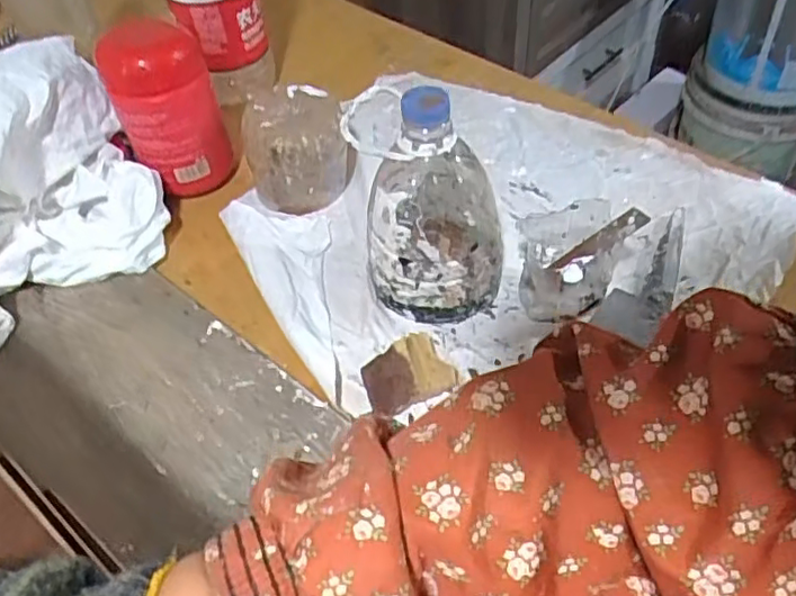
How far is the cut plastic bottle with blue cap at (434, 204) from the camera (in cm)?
49.9
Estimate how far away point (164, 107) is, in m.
0.590
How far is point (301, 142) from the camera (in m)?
0.592
